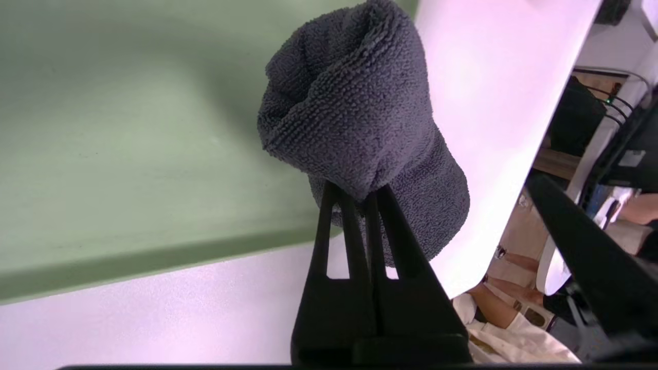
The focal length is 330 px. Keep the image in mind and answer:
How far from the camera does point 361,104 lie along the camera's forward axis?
3.71 inches

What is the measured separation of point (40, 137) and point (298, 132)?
0.107 metres

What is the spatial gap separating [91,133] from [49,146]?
15mm

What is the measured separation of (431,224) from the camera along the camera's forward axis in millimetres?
155

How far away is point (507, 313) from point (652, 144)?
63.4cm

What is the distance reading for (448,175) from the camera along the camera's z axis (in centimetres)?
15.4

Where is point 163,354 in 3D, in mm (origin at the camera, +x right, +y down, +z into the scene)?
(-103, 104, 204)

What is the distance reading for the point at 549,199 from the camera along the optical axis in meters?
0.236

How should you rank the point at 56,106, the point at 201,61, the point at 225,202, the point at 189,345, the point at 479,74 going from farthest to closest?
the point at 479,74, the point at 189,345, the point at 225,202, the point at 201,61, the point at 56,106

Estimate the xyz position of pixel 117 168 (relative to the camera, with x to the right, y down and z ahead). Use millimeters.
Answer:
(-96, -9, 149)

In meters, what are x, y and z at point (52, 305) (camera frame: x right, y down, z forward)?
(-0.129, 0.055, 0.154)

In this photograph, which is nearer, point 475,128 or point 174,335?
point 174,335

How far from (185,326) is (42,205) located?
0.111 meters

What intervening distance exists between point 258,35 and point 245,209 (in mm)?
99

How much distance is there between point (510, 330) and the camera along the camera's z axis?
98.4cm

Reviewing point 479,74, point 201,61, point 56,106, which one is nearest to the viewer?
point 56,106

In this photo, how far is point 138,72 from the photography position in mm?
141

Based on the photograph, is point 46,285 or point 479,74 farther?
point 479,74

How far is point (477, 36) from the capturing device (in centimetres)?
30.2

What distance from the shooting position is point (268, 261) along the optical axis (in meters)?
0.234

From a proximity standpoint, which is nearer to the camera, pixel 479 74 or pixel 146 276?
pixel 146 276

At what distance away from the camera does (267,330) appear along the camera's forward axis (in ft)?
0.855

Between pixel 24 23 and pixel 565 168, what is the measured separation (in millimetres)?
1084
